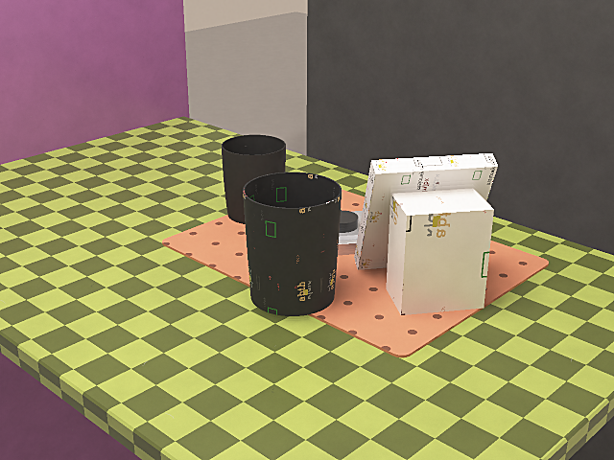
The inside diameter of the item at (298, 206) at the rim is 95 millimetres.
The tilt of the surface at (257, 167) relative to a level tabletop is 89°.
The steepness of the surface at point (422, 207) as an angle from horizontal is 0°.
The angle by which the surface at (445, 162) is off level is 23°.
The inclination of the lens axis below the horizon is 24°.
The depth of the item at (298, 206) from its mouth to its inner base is 114 millimetres.
